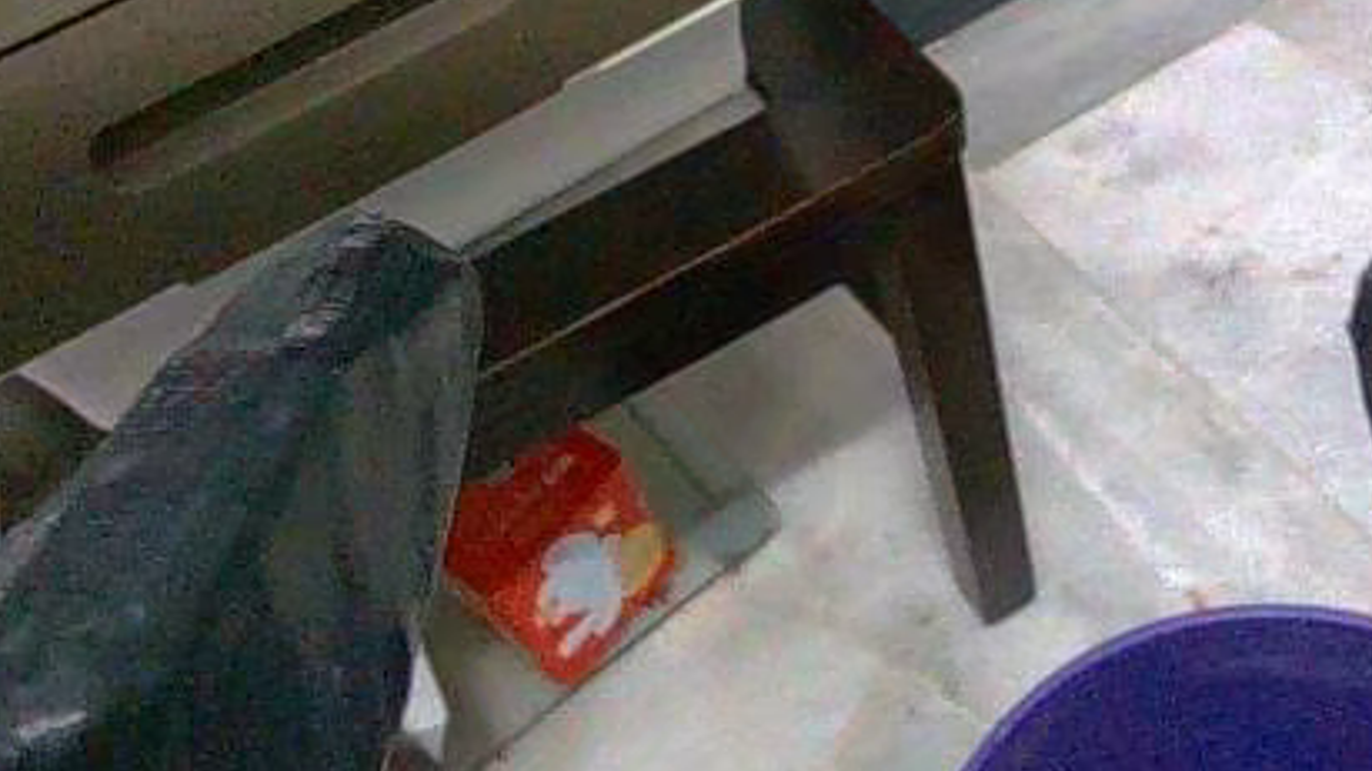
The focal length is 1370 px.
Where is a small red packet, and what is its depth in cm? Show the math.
Pixel: (562, 552)
Endpoints: (492, 621), (626, 468)
Size in the image = sqrt((626 - 492)^2 + (621 - 468)^2) = 203 px
Real size: about 10.7 cm
Distance = focal length * real size / size in the image = 1370 * 10.7 / 203 = 72.2 cm
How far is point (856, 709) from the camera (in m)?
0.824
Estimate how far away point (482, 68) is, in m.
0.418
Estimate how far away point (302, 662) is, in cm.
6.8
